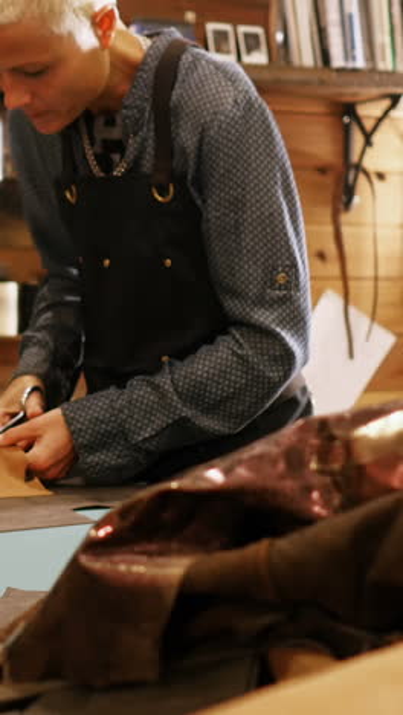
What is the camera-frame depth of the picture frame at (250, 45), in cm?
230.7
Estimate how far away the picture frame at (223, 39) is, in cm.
230.7
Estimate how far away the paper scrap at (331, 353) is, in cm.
265.8
